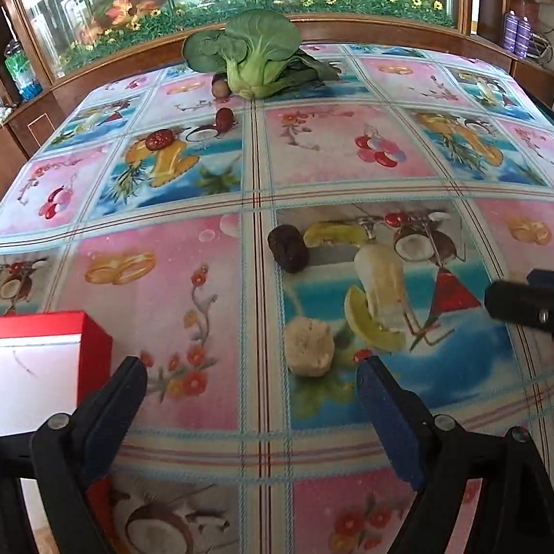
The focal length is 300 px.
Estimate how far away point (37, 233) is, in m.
0.215
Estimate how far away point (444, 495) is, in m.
0.042
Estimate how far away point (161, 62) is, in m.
0.877
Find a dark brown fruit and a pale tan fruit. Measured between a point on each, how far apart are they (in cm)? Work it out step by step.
Dark brown fruit: at (288, 249), depth ≈ 14.9 cm
Pale tan fruit: at (309, 346), depth ≈ 12.1 cm
Offset across the image ≈ 4.3 cm
Depth offset = 14.9 - 12.1 = 2.8 cm
Total distance = √(offset across the image² + depth offset²) = √(4.3² + 2.8²) = 5.1 cm
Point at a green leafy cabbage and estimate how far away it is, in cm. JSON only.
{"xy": [254, 58], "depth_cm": 24.3}
